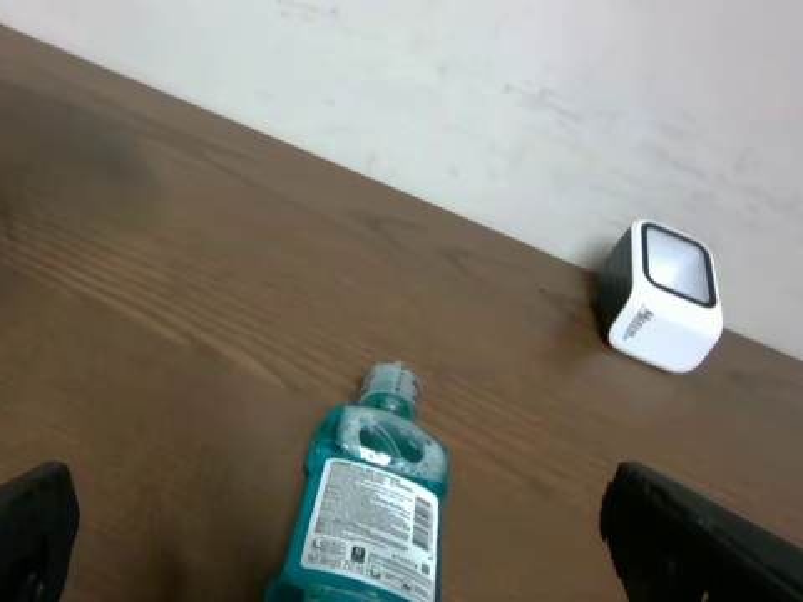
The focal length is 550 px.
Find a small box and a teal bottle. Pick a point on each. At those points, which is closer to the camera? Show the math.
Small box: pixel (661, 300), depth: about 46.0 cm
Teal bottle: pixel (360, 500), depth: about 23.7 cm
Comparison: 23.7 < 46.0
Closer: teal bottle
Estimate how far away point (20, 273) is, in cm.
32.4
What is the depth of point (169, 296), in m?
0.352
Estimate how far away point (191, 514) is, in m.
0.247
